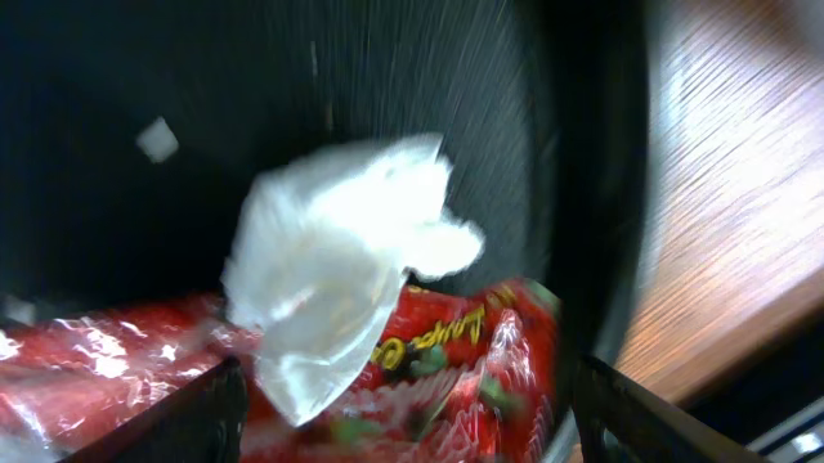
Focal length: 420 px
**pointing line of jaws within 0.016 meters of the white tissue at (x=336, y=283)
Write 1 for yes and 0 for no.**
0

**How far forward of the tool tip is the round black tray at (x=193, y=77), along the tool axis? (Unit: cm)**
Still 2.7 centimeters.

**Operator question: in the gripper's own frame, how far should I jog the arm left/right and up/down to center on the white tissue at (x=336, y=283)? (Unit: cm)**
It's 1.6 centimeters left and 2.2 centimeters up.

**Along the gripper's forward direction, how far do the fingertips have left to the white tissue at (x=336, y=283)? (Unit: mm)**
6 millimeters ahead.

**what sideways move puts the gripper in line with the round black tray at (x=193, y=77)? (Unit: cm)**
Something like 4.8 centimeters left.

